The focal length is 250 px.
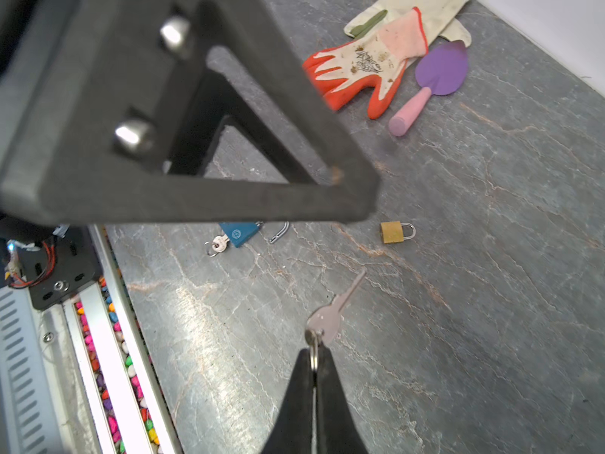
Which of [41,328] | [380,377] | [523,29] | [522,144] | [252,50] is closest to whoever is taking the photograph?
[252,50]

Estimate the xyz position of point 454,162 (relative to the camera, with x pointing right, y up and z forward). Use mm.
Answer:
(210, 84, 341)

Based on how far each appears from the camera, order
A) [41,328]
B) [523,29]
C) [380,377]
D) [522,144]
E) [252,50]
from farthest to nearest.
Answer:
[523,29]
[522,144]
[41,328]
[380,377]
[252,50]

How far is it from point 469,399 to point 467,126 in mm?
326

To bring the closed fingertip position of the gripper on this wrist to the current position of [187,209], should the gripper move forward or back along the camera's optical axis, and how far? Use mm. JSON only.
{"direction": "back", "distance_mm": 38}

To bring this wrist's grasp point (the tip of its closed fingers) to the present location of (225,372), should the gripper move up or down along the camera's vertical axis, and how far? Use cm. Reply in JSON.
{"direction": "down", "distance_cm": 9.4}

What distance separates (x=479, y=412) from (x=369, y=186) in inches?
11.62

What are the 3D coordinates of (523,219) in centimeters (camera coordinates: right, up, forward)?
(28.0, 0.9, 31.1)

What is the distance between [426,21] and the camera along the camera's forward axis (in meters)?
0.411

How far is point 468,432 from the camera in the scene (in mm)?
247

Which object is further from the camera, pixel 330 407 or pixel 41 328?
pixel 41 328

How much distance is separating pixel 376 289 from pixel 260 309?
13.4cm

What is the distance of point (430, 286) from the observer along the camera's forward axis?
291mm

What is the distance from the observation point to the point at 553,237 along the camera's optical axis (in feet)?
0.993

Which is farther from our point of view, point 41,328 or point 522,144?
point 522,144

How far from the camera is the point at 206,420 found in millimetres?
261

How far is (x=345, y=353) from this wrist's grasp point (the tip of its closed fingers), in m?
0.199

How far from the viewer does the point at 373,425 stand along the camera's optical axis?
0.828 ft

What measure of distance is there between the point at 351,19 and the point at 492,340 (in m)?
0.507

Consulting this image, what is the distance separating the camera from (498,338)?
10.67 inches

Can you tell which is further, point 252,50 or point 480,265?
point 480,265

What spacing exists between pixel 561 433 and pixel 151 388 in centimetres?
40.9

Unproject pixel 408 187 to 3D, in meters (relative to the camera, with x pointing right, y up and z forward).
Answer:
(0.142, 0.049, 0.332)

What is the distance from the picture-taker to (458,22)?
41.7 centimetres

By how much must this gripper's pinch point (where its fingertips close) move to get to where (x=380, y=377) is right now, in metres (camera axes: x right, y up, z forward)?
(0.079, -0.098, 0.169)

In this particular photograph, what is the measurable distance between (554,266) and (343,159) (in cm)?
36.5

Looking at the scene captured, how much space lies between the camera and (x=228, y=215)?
0.063m
